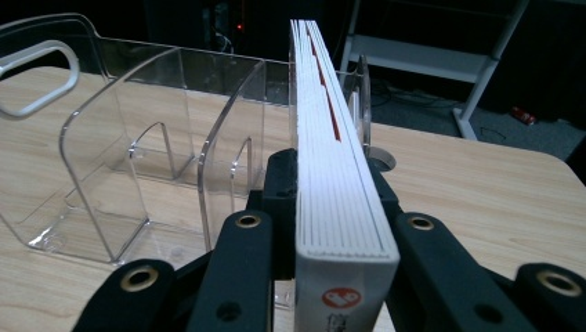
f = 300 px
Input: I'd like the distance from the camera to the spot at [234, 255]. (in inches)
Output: 2.5 inches
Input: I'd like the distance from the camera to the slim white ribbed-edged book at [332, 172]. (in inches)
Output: 3.1 inches
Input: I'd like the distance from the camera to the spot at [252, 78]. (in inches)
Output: 8.6 inches
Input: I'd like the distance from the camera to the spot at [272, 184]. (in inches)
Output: 3.4 inches
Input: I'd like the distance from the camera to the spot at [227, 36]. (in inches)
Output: 63.8 inches
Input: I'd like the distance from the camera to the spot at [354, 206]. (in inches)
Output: 2.7 inches
